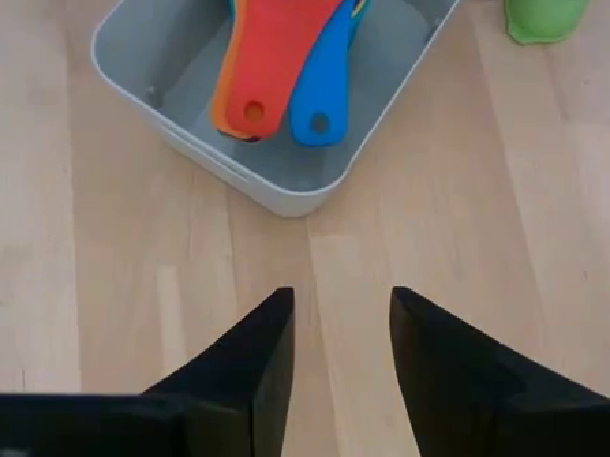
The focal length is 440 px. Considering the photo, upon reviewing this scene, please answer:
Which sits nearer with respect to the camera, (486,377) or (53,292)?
(486,377)

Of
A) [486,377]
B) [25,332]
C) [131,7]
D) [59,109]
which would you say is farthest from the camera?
[59,109]

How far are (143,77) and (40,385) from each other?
187 mm

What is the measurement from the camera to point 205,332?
0.26m

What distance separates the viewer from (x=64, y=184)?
0.27m

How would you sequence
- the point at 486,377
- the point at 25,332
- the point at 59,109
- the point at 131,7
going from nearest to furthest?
the point at 486,377
the point at 131,7
the point at 25,332
the point at 59,109

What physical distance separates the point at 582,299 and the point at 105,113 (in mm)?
328

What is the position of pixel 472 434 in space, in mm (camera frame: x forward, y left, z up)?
(66, -25, -31)

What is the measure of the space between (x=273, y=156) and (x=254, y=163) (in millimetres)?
13

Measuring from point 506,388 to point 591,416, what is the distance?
0.02m

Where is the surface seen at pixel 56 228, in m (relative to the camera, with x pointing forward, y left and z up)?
(0.267, 0.152, 0.000)

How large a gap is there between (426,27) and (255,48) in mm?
147

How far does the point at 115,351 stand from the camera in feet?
0.84

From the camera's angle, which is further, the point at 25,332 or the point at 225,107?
the point at 25,332

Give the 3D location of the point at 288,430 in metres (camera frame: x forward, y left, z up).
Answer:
(0.253, 0.009, -0.116)

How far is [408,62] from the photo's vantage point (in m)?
0.30

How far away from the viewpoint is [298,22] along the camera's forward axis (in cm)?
22.6

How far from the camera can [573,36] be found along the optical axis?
320 millimetres

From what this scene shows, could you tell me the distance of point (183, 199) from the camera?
0.907 ft

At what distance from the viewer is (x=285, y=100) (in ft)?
0.74

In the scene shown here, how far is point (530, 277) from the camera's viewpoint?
28.1 cm
